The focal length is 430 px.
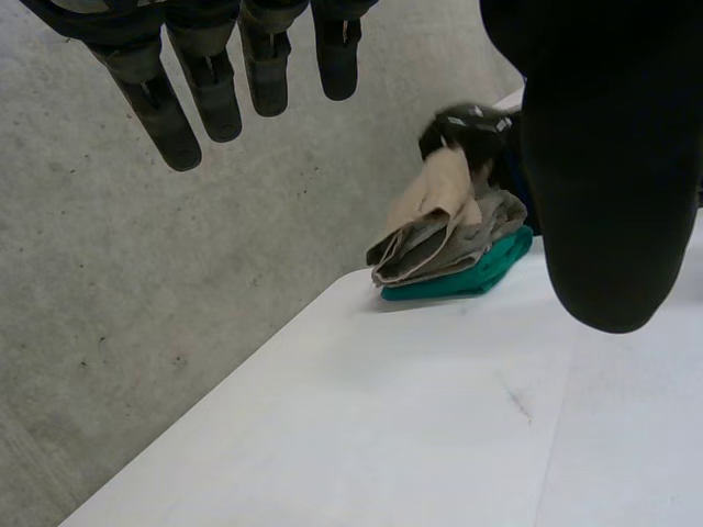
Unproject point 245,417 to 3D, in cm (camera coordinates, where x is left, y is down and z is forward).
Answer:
(14.4, 20.2, 57.8)

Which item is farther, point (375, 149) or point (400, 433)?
point (375, 149)

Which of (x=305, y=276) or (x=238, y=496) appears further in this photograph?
(x=305, y=276)

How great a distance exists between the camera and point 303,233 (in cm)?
93.6

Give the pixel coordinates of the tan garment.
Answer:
(437,195)

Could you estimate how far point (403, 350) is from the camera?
1.869 ft

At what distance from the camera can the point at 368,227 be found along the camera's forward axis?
1.12m

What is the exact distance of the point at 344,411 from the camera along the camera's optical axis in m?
0.50

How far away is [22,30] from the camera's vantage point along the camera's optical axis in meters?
0.57

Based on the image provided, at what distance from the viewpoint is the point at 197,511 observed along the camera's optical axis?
44.0 cm

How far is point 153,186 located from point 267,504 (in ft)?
1.68

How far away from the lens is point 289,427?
1.685ft

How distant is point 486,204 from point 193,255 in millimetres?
476

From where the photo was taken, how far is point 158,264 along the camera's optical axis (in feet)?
2.22

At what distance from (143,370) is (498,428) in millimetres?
509

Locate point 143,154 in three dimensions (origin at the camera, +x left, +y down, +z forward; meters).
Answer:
(0.332, -0.180, 0.681)

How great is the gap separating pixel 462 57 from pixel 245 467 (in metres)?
1.81

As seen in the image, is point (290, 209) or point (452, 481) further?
point (290, 209)
